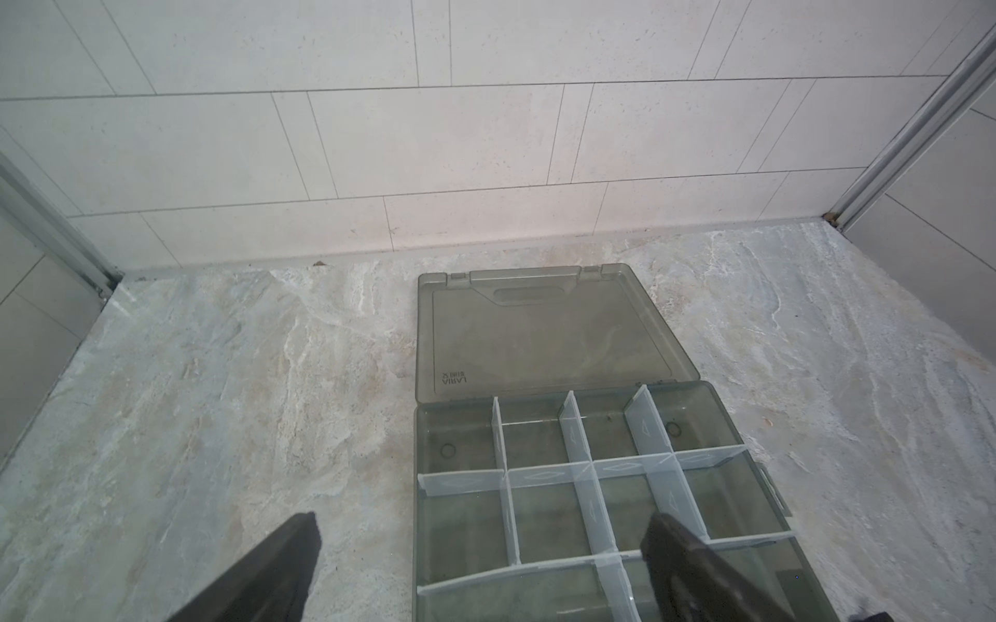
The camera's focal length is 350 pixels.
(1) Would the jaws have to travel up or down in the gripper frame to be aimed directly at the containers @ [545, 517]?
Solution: Down.
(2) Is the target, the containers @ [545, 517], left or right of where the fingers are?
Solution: Right.
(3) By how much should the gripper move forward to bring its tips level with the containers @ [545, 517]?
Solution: 146 mm.
